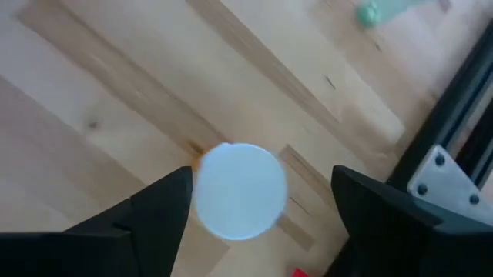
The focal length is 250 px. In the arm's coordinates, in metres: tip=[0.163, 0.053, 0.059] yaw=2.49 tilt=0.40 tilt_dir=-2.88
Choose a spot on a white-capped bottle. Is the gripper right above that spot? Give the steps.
White-capped bottle: at (241, 191)
Where the gripper would land: (252, 172)
Offset right in the picture: about -0.006 m
Offset up in the picture: about -0.010 m
Picture right, in the arm's axes = (cos(yaw), sin(yaw)) = (cos(2.49), sin(2.49)) = (-0.795, 0.606)
Picture up, in the arm's axes = (-sin(yaw), cos(yaw)) = (-0.606, -0.795)
Move = offset right * picture right + offset up * picture up = -0.006 * (-0.795, 0.606) + (-0.010) * (-0.606, -0.795) = (0.011, 0.004) m
Goal = tip + move = (0.163, 0.053) + (0.011, 0.004) = (0.174, 0.057) m
Length of the move = sqrt(0.011^2 + 0.004^2) = 0.012 m
Lined up (within 0.02 m)? 0.012 < 0.02, so yes
